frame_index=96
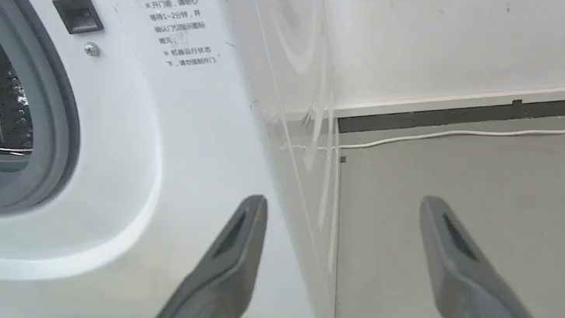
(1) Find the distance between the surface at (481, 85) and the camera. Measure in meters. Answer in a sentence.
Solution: The distance between the lens and the surface at (481, 85) is 0.768 m.
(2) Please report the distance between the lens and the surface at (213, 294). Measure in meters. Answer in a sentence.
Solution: The photo places the surface at (213, 294) at a depth of 0.082 m.
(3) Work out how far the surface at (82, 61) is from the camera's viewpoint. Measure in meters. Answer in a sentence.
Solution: Relative to the camera, the surface at (82, 61) sits at a depth of 0.293 m.
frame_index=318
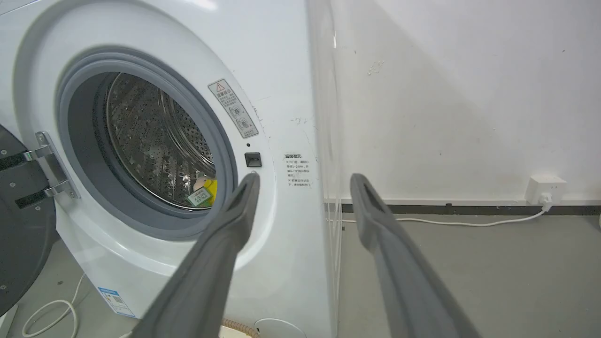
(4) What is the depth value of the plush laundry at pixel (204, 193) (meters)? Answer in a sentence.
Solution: The z-distance from the camera to the plush laundry at pixel (204, 193) is 0.565 m.
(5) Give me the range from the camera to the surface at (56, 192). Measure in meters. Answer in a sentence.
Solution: From the viewpoint of this photo, the surface at (56, 192) is 0.435 m away.
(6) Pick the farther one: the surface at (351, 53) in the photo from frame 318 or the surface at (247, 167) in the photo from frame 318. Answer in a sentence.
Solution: Between the surface at (351, 53) in the photo from frame 318 and the surface at (247, 167) in the photo from frame 318, the one lying at greater depth is the surface at (351, 53) in the photo from frame 318.
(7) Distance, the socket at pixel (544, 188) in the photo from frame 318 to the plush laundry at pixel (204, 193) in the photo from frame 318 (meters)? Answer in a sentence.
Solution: From the socket at pixel (544, 188) in the photo from frame 318 to the plush laundry at pixel (204, 193) in the photo from frame 318 it is 1.094 m.
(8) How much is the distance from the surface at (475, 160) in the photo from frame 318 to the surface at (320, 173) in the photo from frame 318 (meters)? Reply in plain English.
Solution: Straight-line distance, the surface at (475, 160) in the photo from frame 318 to the surface at (320, 173) in the photo from frame 318: 0.691 m.
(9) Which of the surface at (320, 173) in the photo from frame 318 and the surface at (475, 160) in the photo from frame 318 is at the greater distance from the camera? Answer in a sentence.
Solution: Given the surface at (320, 173) in the photo from frame 318 and the surface at (475, 160) in the photo from frame 318, the farther one from the lens is the surface at (475, 160) in the photo from frame 318.
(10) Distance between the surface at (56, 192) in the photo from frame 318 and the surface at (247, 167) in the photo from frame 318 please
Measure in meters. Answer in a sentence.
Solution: The vector from the surface at (56, 192) in the photo from frame 318 to the surface at (247, 167) in the photo from frame 318 has a length of 0.414 m.
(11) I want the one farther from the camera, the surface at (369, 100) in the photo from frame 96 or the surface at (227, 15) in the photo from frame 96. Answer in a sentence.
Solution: Between the surface at (369, 100) in the photo from frame 96 and the surface at (227, 15) in the photo from frame 96, the object deeper in the scene is the surface at (369, 100) in the photo from frame 96.
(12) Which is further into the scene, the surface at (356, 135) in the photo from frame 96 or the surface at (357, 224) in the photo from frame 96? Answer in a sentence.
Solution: Comparing the surface at (356, 135) in the photo from frame 96 with the surface at (357, 224) in the photo from frame 96, the object at greater depth is the surface at (356, 135) in the photo from frame 96.
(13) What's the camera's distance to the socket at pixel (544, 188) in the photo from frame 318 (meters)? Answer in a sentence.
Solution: The socket at pixel (544, 188) in the photo from frame 318 has a depth from the camera of 0.767 m.
